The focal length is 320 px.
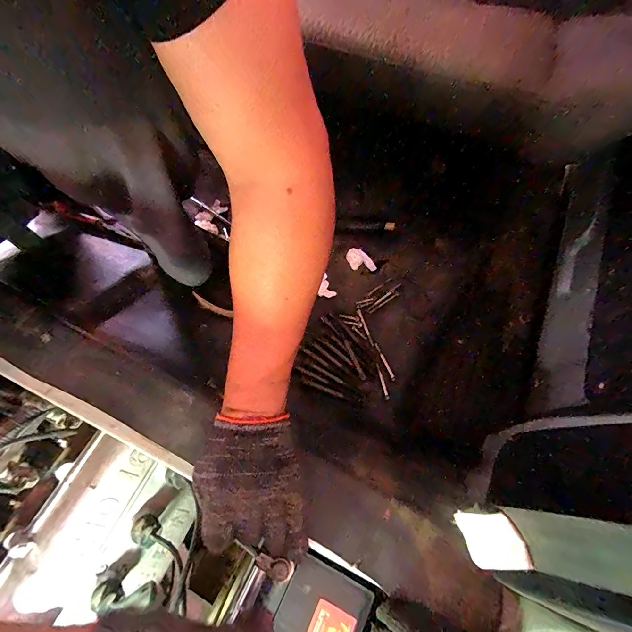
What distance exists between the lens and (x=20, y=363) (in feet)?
1.24

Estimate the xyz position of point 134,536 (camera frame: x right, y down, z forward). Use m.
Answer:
(-0.234, 0.284, 0.413)

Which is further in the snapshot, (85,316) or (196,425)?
(85,316)

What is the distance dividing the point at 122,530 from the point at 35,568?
0.279ft

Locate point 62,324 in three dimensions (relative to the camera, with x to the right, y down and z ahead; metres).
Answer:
(-0.324, 0.011, 0.409)

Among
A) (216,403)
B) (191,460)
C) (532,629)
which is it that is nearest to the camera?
(532,629)

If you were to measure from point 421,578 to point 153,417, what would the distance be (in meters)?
0.32

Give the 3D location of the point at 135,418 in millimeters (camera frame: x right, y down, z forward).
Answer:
(-200, 113, 355)

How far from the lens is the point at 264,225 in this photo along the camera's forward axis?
0.23 metres

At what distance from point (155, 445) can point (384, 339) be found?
37.7 cm

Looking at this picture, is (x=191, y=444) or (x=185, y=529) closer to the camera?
(x=191, y=444)

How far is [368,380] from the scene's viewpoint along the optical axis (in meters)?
0.51

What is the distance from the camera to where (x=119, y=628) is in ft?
0.68

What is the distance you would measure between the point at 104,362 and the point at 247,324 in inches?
8.76

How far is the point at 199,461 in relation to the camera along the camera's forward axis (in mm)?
303

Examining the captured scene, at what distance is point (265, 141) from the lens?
20.3cm

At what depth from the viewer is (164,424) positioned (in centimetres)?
35.4

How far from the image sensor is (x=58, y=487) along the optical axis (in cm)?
40.1

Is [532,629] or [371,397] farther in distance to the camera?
[371,397]

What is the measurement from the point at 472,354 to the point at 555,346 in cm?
10.9

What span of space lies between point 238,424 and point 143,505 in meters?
0.26

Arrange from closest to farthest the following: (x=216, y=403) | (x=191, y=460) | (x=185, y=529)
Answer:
(x=191, y=460), (x=216, y=403), (x=185, y=529)

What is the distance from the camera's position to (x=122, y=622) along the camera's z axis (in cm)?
21.0
